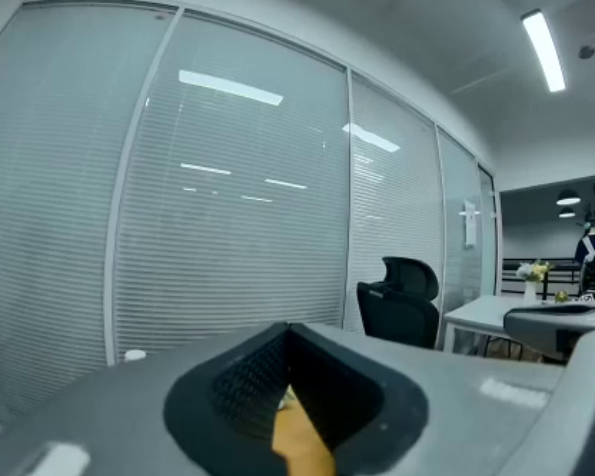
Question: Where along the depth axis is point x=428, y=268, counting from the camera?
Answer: From the lens, point x=428, y=268 is about 0.795 meters away.

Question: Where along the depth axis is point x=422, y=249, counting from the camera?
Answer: From the lens, point x=422, y=249 is about 1.472 meters away.

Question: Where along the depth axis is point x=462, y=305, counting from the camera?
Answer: From the lens, point x=462, y=305 is about 1.846 meters away.

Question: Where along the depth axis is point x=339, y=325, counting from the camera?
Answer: From the lens, point x=339, y=325 is about 1.112 meters away.

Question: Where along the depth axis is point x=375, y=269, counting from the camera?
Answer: From the lens, point x=375, y=269 is about 1.222 meters away.

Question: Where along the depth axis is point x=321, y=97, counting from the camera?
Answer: From the lens, point x=321, y=97 is about 1.080 meters away.

